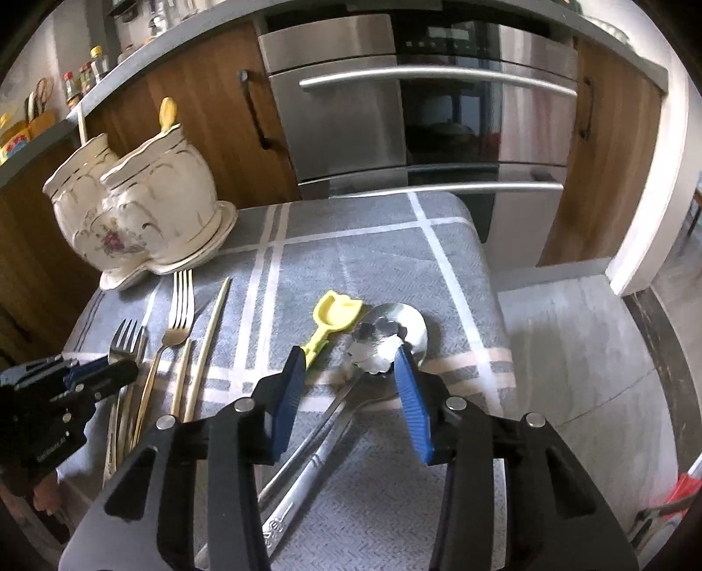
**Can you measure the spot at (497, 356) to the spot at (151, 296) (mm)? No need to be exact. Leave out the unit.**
277

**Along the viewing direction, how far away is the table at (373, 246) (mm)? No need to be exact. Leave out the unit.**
195

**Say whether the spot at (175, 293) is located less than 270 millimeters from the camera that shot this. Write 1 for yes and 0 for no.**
1

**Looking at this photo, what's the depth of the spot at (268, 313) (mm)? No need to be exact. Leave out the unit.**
170

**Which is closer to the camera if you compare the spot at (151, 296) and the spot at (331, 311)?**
spot at (331, 311)

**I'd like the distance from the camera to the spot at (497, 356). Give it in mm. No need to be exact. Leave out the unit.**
123

